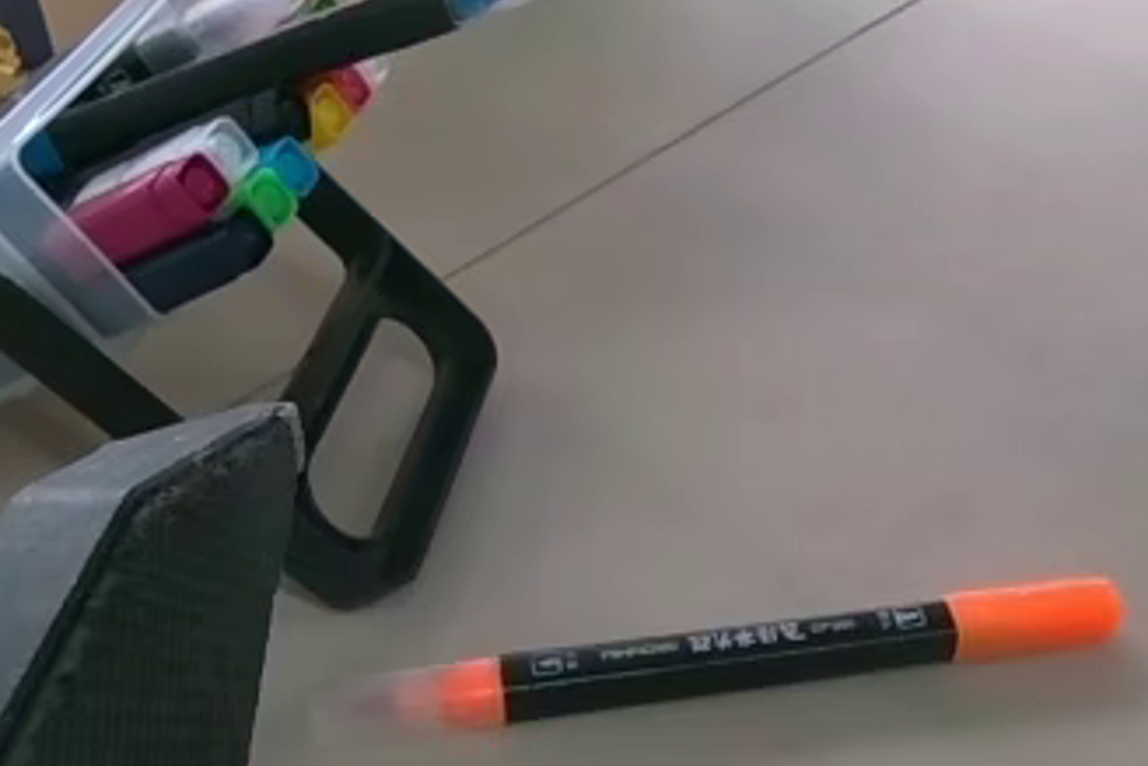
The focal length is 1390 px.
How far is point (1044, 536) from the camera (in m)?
0.267
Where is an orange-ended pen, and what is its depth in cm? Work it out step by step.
Position in the image: (1013, 620)
Endpoints: (356, 710), (1122, 606)
Size in pixels = sqrt((1122 - 356)^2 + (710 - 606)^2) = 773 px
Actual size: about 13.5 cm
Depth = focal length * actual size / size in pixels = 1390 * 13.5 / 773 = 24.3 cm
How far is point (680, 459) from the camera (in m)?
0.286
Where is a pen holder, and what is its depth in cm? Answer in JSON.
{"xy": [344, 568], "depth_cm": 24.9}
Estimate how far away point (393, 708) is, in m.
0.237
